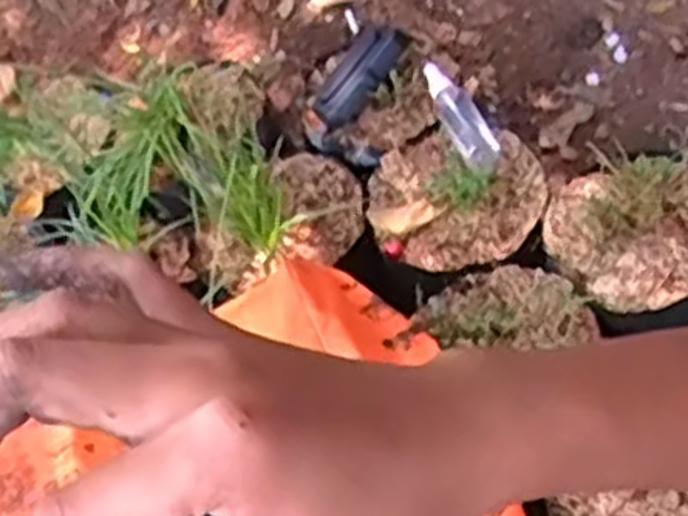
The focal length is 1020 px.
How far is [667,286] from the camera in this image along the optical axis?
2.475 feet

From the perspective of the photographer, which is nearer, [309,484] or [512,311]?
[309,484]

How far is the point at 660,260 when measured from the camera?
0.76 meters

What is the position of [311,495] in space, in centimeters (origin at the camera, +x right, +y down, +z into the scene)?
(-0.7, 5.3, 23.0)

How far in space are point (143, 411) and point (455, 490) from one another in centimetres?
7.9

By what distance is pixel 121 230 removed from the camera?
2.975 ft

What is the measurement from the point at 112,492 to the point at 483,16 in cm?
103.3

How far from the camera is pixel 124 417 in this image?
0.750 ft

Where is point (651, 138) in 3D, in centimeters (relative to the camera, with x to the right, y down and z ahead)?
(32.5, -12.6, 105.7)

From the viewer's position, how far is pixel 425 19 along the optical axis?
1182mm

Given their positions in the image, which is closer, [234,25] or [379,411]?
[379,411]

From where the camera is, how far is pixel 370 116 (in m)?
0.93

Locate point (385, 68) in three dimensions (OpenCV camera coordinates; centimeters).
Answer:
(3.7, -17.0, 91.3)

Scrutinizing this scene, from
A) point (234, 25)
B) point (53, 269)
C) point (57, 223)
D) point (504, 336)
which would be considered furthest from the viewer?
point (234, 25)

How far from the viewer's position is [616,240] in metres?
0.77

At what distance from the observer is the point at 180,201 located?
0.93m

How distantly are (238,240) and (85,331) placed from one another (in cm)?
65.8

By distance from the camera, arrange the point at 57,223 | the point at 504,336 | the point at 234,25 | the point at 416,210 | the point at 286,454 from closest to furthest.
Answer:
the point at 286,454
the point at 504,336
the point at 416,210
the point at 57,223
the point at 234,25

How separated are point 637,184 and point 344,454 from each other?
0.59m

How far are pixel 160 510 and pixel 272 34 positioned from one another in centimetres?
103.0

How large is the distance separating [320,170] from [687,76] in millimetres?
448

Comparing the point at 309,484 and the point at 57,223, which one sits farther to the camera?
the point at 57,223

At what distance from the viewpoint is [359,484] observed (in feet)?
0.78
